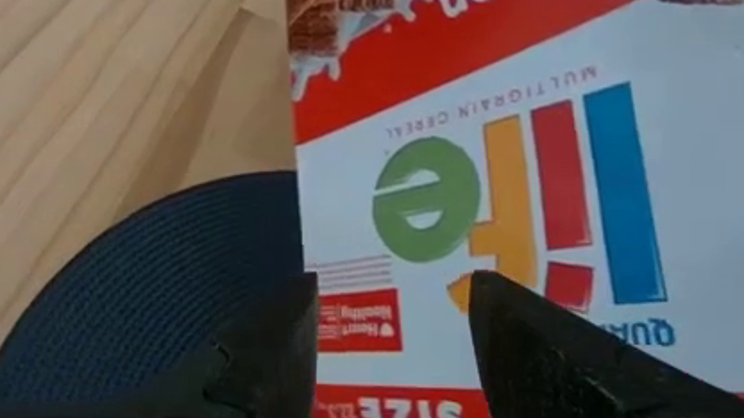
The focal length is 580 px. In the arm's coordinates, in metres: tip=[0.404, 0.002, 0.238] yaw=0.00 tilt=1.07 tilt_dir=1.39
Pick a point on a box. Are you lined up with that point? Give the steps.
Box: at (573, 129)
Spot straight below the gripper: below the picture
Offset right in the picture: about 0.071 m
Offset up in the picture: about 0.085 m
Picture right, in the arm's axes = (cos(yaw), sin(yaw)) = (cos(0.00), sin(0.00)) = (1.000, 0.000)
Picture up, in the arm's axes = (-sin(yaw), cos(yaw)) = (0.000, 1.000)
Move = offset right * picture right + offset up * picture up = 0.071 * (1.000, 0.000) + 0.085 * (0.000, 1.000) = (0.071, 0.085) m
Target = tip + move = (0.404, 0.002) + (0.071, 0.085) = (0.475, 0.087) m
Distance to move = sqrt(0.071^2 + 0.085^2) = 0.111 m
Lined up (within 0.02 m)? 0.111 >= 0.02, so no
